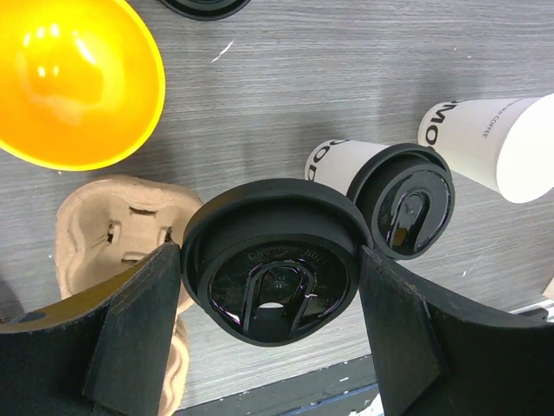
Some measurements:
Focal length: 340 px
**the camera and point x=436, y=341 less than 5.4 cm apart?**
No

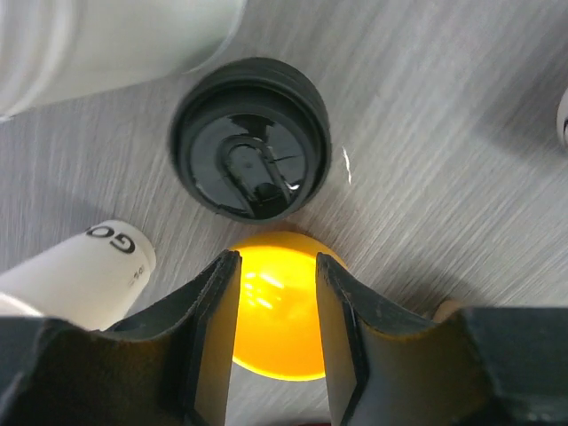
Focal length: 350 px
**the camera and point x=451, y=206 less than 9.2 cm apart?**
No

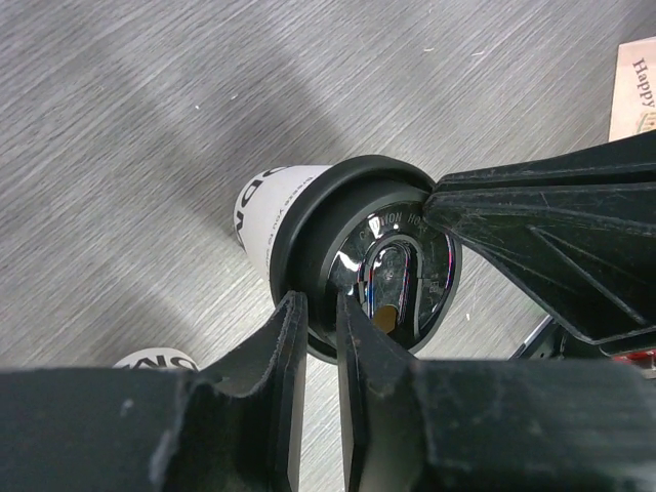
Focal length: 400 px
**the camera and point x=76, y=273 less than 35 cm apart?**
Yes

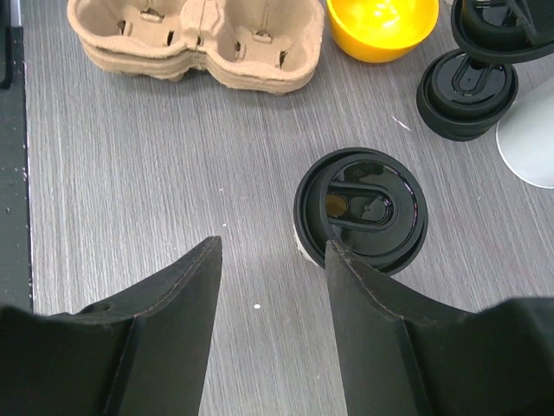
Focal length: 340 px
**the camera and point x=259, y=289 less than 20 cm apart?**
No

